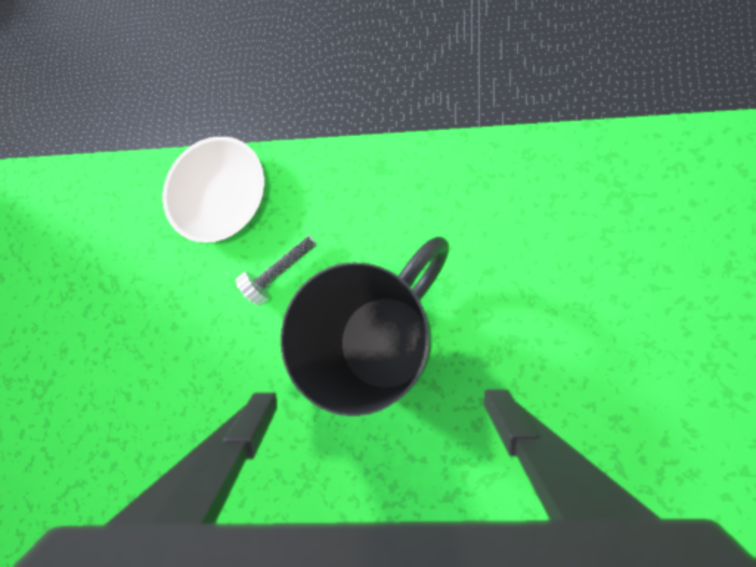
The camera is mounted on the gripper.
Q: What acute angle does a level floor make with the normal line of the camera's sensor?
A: 75°
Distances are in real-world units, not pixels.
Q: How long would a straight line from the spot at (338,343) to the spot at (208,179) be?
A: 19.3 cm
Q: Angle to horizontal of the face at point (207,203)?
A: 1°
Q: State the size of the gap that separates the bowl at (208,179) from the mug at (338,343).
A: 10.9 cm
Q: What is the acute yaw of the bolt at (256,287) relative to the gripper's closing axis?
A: 37°
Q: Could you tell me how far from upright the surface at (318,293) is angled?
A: 2°
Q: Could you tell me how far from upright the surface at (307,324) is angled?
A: 3°
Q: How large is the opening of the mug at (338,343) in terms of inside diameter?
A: 7.9 cm
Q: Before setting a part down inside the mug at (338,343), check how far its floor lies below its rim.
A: 9.7 cm
